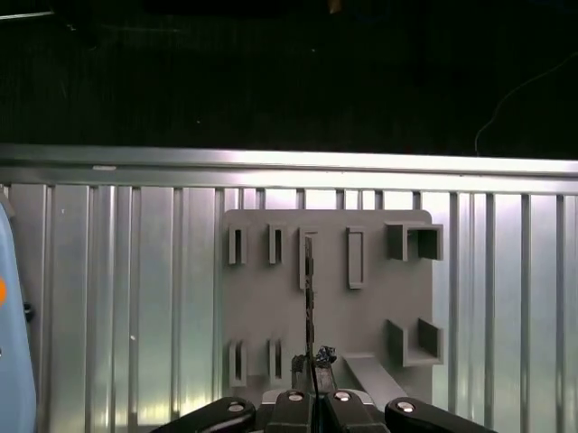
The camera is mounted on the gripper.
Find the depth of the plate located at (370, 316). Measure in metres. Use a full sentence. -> The depth of the plate located at (370, 316) is 0.351 metres.
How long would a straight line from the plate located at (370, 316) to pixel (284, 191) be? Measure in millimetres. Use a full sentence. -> distance from the plate located at (370, 316) to pixel (284, 191) is roughly 149 millimetres
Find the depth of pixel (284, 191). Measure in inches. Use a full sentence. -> The camera is separated from pixel (284, 191) by 13.9 inches.
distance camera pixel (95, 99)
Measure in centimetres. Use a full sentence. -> The depth of pixel (95, 99) is 110.4 centimetres.
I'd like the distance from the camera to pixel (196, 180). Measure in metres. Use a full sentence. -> Measured from the camera, pixel (196, 180) is 0.346 metres away.
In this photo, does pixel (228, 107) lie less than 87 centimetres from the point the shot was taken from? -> no
